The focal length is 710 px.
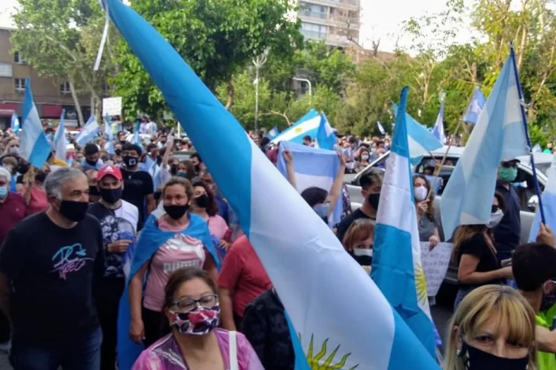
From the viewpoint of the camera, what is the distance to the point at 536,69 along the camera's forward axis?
62.0 ft

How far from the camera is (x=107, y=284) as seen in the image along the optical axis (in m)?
4.98

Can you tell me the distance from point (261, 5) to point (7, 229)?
57.2ft

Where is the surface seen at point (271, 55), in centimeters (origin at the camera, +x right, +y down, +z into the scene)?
(-24, -473, 2595)

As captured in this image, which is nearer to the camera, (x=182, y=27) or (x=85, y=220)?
(x=85, y=220)

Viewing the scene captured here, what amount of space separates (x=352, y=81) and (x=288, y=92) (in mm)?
8518

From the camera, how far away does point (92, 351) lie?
13.3ft

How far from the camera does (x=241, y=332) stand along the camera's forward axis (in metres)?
3.46

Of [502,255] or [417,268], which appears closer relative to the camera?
[417,268]

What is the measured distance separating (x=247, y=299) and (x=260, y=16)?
758 inches

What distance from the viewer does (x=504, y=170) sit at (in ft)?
19.6

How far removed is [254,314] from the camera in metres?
3.30

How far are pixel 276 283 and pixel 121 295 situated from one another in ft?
9.75

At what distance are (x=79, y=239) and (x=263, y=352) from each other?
135cm

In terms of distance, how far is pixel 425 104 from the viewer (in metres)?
28.7

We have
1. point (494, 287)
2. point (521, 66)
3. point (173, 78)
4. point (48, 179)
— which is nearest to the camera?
point (173, 78)

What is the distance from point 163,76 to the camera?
216 centimetres

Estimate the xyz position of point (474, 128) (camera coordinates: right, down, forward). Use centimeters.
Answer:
(124, -36, 449)

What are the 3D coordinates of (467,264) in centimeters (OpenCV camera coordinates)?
(118, 50, 445)

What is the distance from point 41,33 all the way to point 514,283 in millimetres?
52011

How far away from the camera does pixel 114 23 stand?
2223mm

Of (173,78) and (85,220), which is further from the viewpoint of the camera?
(85,220)

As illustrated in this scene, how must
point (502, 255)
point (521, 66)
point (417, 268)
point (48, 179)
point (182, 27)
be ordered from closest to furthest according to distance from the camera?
point (417, 268) < point (48, 179) < point (502, 255) < point (521, 66) < point (182, 27)
